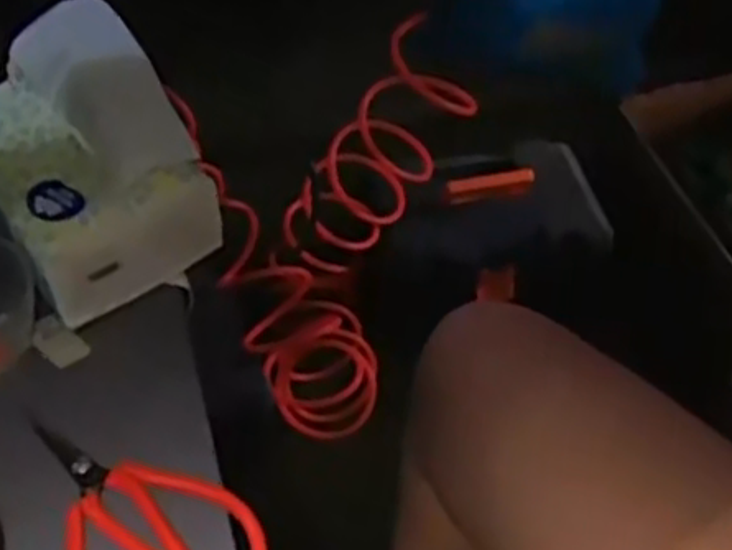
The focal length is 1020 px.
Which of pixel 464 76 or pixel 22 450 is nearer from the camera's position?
pixel 22 450

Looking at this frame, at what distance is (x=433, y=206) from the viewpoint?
1.285m

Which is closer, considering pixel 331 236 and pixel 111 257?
pixel 111 257

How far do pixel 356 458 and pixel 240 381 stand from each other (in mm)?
166

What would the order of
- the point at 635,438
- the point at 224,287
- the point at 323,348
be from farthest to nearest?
the point at 323,348 → the point at 224,287 → the point at 635,438

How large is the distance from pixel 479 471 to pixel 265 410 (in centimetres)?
48.4

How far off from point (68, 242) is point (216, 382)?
2.126 ft

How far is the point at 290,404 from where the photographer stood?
112.6 centimetres

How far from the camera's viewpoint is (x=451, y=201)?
1.289m

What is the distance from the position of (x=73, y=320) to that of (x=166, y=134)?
0.330 ft

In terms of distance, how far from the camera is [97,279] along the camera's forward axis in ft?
1.605

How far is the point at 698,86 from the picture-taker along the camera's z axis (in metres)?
1.511

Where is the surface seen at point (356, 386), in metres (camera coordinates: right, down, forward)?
(-0.011, 0.128, 1.175)

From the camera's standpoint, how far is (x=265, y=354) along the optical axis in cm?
110.7

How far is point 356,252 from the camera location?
4.107ft

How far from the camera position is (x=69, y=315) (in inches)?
19.24

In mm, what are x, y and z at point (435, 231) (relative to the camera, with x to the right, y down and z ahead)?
(85, -54, 1267)

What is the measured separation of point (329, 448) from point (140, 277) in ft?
2.213

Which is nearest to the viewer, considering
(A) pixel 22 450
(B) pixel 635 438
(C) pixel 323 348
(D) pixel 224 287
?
(A) pixel 22 450

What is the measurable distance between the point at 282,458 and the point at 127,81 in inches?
28.17

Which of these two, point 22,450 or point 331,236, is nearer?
point 22,450

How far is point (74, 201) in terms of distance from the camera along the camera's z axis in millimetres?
473

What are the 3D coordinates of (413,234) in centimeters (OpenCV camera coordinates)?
(5.9, -5.0, 126.2)
